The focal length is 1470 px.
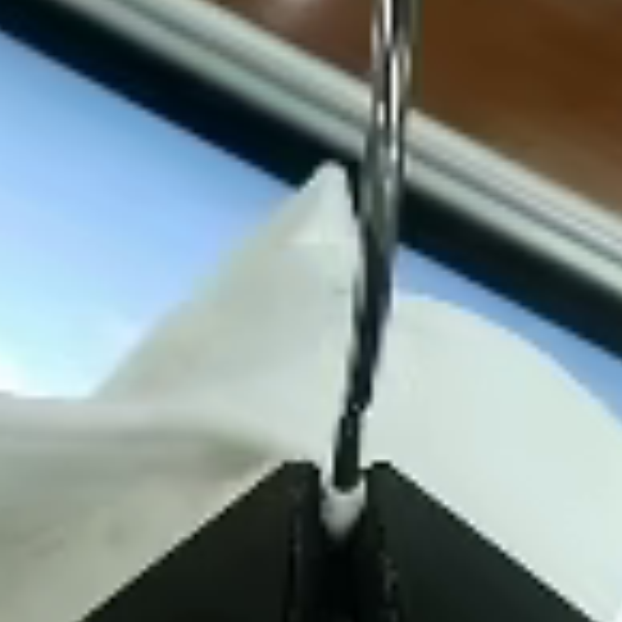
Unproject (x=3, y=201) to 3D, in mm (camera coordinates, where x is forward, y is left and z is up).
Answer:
(751, 159, 56)

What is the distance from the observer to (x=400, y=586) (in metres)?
0.138

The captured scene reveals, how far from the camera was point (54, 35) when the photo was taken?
0.845m

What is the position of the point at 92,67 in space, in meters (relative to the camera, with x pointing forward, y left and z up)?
(0.841, 0.126, 0.141)

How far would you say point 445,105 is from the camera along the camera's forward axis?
223.6cm

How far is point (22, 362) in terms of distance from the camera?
695 millimetres

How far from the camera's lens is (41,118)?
79.9cm

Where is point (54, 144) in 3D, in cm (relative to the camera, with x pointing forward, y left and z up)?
(79.0, 13.9, 9.1)

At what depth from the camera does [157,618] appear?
4.94 inches

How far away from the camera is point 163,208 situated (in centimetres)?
79.3

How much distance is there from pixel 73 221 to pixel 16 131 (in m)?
0.066

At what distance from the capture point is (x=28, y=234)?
74.5 centimetres

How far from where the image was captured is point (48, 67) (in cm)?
82.6

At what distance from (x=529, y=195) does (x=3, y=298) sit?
327mm
